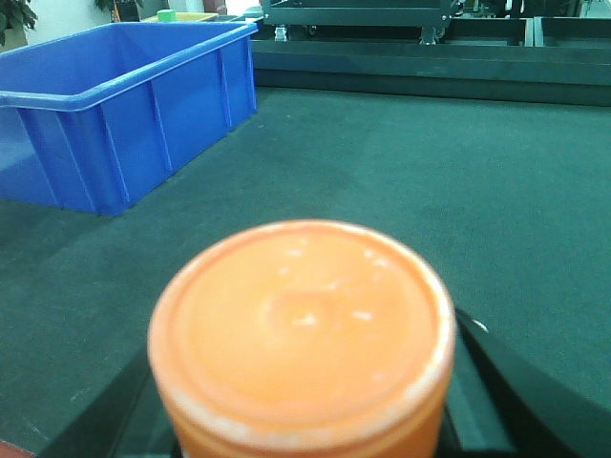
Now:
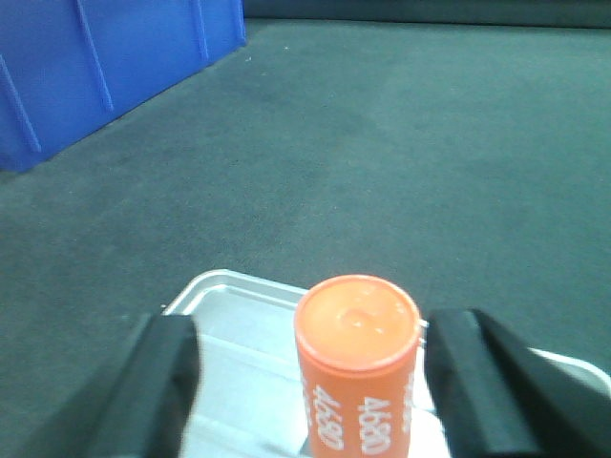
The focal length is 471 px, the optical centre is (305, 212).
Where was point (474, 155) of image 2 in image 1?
[424, 202]
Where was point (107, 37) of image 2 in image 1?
[169, 120]
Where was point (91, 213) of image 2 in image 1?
[174, 244]
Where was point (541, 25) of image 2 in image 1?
[480, 99]
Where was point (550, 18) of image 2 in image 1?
[486, 95]
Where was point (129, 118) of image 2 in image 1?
[181, 175]
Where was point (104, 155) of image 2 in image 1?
[171, 203]
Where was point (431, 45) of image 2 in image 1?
[398, 115]
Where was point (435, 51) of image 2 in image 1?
[401, 120]
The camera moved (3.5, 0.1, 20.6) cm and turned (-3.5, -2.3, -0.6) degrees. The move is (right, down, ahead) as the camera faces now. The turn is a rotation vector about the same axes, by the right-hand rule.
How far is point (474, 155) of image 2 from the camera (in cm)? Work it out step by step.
Same point in image 1: (424, 202)
Lens distortion: small
Corrected for the turn = (424, 202) rotated by (3.5, 2.3, 0.6) degrees = (445, 174)
Disparity in x = 445 - 474 = -29 px
Pixels from centre = 445 - 305 = 140 px
Depth = (focal length × move right - pixels from centre × move ahead) / disparity = (471 × 3.5 - 140 × 20.6) / (-29) = (1648.5 - 2884) / (-29) = -1235.5 / (-29) = 42.6 cm
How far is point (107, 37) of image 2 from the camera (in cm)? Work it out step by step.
Same point in image 1: (169, 120)
Lens distortion: small
Corrected for the turn = (169, 120) rotated by (3.5, 2.3, 0.6) degrees = (189, 90)
Disparity in x = 189 - 107 = 82 px
Pixels from centre = 189 - 305 = -116 px
Depth = (focal length × move right - pixels from centre × move ahead) / disparity = (471 × 3.5 - (-116) × 20.6) / 82 = (1648.5 - (-2389.6)) / 82 = 4038.1 / 82 = 49.2 cm
